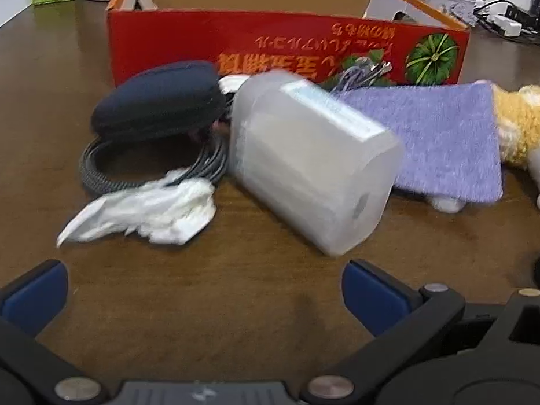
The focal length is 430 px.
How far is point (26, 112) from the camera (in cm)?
33.0
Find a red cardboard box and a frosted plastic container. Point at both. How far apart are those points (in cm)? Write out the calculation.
Red cardboard box: pixel (246, 21), depth: about 32.6 cm
Frosted plastic container: pixel (313, 159), depth: about 19.4 cm
Gap in the image plane: about 10.9 cm
Depth gap = 32.6 - 19.4 = 13.2 cm
Total distance = sqrt(gap in the image plane^2 + depth gap^2) = sqrt(10.9^2 + 13.2^2) = 17.1 cm
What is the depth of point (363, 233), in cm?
20.9
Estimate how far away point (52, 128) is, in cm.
31.0
